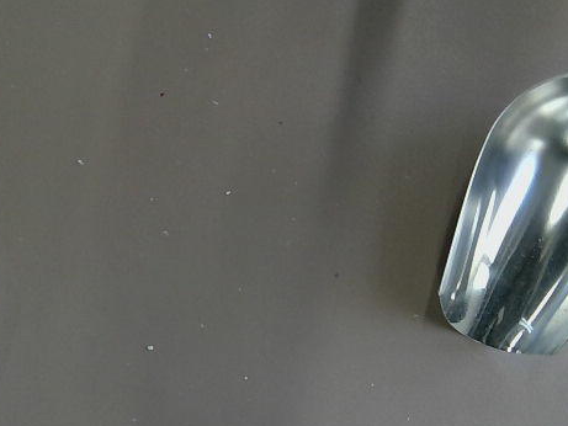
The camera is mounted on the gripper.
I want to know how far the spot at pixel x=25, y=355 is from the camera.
roughly 0.32m
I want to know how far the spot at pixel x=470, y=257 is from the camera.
roughly 0.29m
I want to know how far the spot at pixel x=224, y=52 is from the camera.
roughly 0.33m
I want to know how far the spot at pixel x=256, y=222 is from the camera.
roughly 0.32m
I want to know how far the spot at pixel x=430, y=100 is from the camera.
roughly 0.32m
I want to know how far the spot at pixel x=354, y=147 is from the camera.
roughly 0.32m
